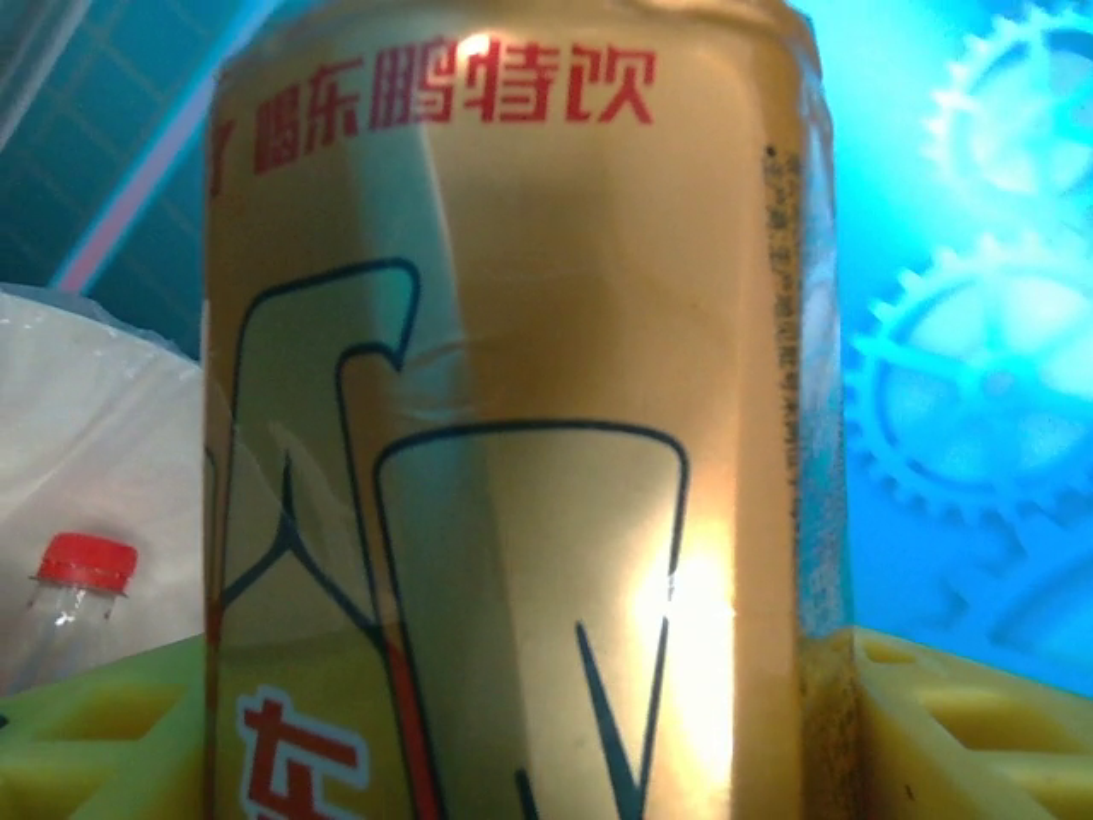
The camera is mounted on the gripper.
Could you tell me the width of the red cap?
A: 0.7 in
B: 1.4 in
Answer: A
How far away from the viewer does the red cap sit?
A: 43.5 in
B: 20.4 in
C: 9.6 in
Answer: C
